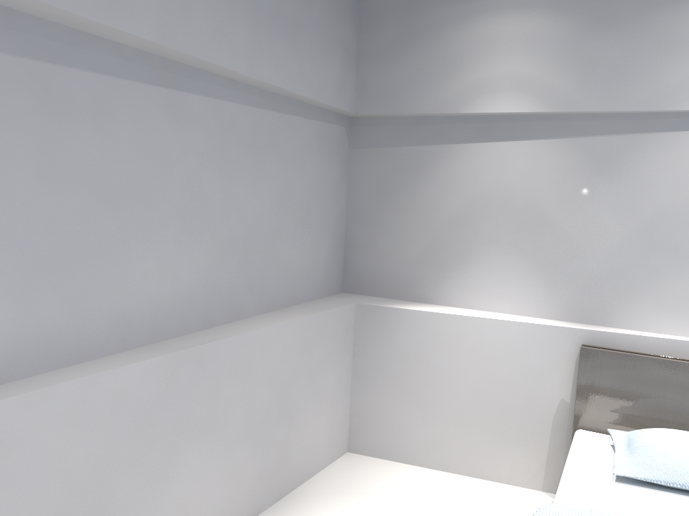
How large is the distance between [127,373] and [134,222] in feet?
1.80

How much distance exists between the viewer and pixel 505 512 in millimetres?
2943

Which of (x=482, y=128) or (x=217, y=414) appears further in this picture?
(x=482, y=128)

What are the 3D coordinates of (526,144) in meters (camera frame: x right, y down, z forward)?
(0.99, -0.61, 3.23)

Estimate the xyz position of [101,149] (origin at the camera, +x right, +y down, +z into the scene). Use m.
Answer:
(-0.83, -0.37, 2.03)

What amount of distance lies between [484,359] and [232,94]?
1881 millimetres

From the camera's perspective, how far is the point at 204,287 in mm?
2585

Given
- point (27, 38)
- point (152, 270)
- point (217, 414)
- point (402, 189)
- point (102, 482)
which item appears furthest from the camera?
point (402, 189)

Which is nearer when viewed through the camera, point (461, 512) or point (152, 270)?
point (152, 270)

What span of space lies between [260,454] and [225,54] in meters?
1.77

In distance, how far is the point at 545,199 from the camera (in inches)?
126

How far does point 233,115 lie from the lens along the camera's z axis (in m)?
2.66

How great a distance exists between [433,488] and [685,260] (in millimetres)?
1722

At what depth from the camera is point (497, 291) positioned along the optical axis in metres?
3.36

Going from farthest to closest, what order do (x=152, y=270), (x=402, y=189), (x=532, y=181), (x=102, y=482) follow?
(x=402, y=189) → (x=532, y=181) → (x=152, y=270) → (x=102, y=482)

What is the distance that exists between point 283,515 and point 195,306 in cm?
110

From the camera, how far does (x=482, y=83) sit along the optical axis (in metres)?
3.23

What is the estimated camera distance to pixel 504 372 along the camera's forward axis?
319 cm

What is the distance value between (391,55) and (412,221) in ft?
3.17

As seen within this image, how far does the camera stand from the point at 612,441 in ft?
8.73

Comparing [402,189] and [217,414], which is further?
[402,189]

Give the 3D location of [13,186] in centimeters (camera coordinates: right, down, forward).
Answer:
(-98, -21, 176)

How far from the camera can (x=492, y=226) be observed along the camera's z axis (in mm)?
3345
